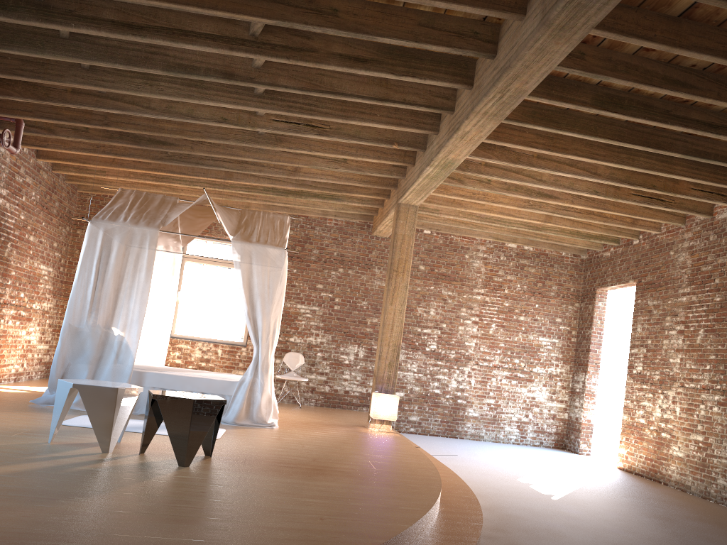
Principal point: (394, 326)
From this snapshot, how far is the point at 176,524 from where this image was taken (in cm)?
309

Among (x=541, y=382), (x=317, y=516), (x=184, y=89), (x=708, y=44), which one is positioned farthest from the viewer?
(x=541, y=382)

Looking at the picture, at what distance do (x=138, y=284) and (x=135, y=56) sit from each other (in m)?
2.57

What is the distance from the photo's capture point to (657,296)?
31.1 feet

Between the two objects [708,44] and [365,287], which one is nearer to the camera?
[708,44]

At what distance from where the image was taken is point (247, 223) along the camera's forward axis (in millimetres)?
7899

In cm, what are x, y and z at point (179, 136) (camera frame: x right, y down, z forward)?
(-249, -219, 723)

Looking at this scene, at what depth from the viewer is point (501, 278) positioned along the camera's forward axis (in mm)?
11642

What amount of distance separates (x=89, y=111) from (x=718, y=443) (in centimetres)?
844

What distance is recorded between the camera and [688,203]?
8387mm

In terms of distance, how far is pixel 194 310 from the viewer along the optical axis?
1071 cm

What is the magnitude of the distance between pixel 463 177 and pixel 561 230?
2.87 metres

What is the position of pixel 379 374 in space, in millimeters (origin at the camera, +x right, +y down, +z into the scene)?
(-204, 648, 8504)

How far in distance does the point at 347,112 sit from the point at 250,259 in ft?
6.86

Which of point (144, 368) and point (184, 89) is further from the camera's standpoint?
point (144, 368)

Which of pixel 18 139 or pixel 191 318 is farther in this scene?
pixel 191 318

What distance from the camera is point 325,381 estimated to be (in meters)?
11.0

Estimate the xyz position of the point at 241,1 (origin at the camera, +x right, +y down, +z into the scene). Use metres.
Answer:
(-1.11, -2.34, 4.49)

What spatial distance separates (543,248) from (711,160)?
17.4 ft

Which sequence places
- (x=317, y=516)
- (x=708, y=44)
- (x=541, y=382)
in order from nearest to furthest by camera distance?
(x=317, y=516), (x=708, y=44), (x=541, y=382)

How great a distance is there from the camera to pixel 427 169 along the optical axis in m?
7.03

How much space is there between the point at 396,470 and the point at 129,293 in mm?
3817

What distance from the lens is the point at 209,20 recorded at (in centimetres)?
503
